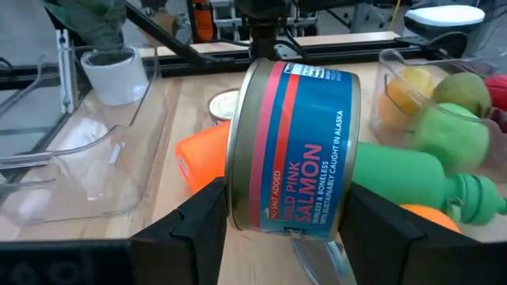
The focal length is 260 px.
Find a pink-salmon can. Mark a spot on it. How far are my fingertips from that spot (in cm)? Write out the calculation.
Where the fingertips would meet: pixel (280, 188), depth ≈ 10.9 cm
Pink-salmon can: pixel (293, 146), depth ≈ 8.5 cm
Forward = object depth - fingertip depth = 8.5 - 10.9 = -2.4 cm
Right of the fingertips ≈ 0.2 cm
Down from the fingertips ≈ -1.8 cm
Total distance = √(forward² + right² + down²) = √((-2.4)² + 0.2² + (-1.8)²) = 3.0 cm
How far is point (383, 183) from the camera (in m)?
0.22
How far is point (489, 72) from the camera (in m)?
0.39
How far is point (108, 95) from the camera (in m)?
0.45
